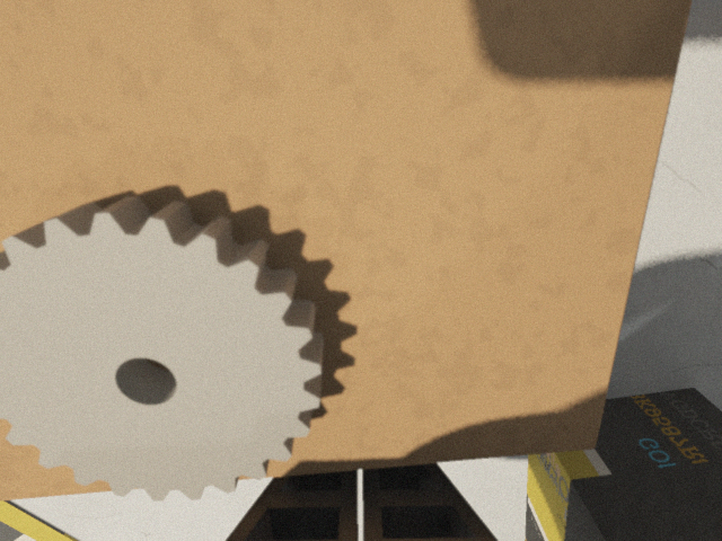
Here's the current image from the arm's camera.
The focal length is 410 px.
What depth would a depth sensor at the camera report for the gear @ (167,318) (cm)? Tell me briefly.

Looks like 5.5 cm.

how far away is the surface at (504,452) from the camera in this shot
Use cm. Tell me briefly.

Approximately 7.9 cm.

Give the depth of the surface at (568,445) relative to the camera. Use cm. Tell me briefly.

Roughly 7.9 cm.

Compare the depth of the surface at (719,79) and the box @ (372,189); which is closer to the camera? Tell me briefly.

Should be the box @ (372,189).

